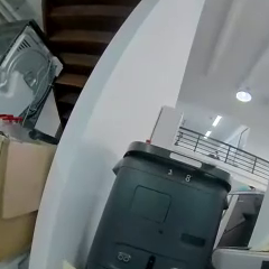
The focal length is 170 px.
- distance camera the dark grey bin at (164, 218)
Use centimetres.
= 60.5
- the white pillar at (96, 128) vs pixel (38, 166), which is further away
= white pillar at (96, 128)
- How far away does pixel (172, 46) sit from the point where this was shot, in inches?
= 65.5
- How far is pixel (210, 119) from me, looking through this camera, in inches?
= 228.1
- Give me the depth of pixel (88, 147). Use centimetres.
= 75.9
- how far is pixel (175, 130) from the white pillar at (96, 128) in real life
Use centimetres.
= 142.3
